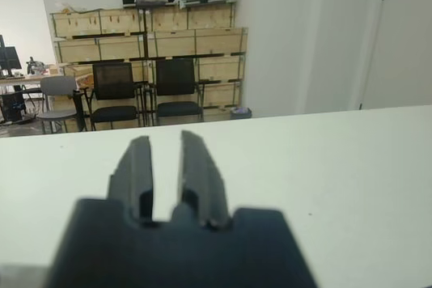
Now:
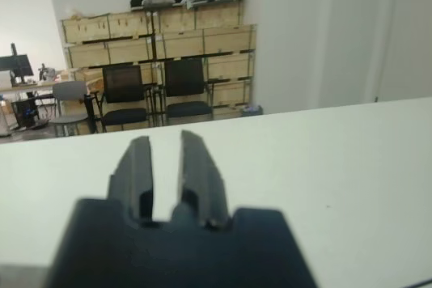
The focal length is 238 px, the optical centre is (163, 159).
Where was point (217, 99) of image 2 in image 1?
[207, 99]
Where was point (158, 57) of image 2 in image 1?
[150, 55]
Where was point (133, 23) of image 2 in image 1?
[125, 20]
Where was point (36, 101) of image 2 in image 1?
[24, 95]
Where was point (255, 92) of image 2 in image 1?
[244, 94]
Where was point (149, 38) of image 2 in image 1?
[141, 36]
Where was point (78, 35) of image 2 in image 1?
[68, 29]
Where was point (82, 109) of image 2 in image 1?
[71, 105]
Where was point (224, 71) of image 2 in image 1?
[215, 72]
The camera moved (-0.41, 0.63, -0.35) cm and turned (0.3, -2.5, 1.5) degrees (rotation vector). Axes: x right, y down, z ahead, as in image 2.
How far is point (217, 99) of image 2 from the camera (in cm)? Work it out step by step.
In image 1: (207, 99)
Lens distortion: small
Corrected for the turn = (207, 99) rotated by (-0.3, 2.5, -1.5) degrees = (216, 99)
Parallax in x = 216 - 217 = -1 px, too small to triangulate
Estimated depth ≈ 269.5 cm
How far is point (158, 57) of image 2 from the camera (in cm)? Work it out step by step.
In image 1: (150, 55)
Lens distortion: small
Corrected for the turn = (150, 55) rotated by (-0.3, 2.5, -1.5) degrees = (158, 57)
Parallax in x = 158 - 158 = 0 px, too small to triangulate
Estimated depth ≈ 253.3 cm
